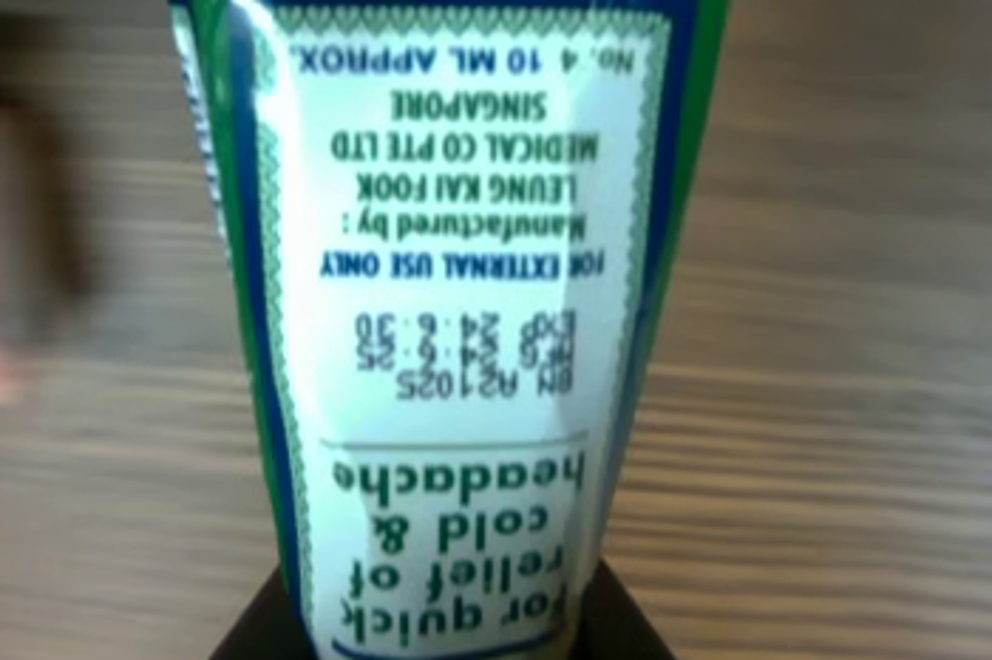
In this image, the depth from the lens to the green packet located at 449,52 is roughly 0.057m.
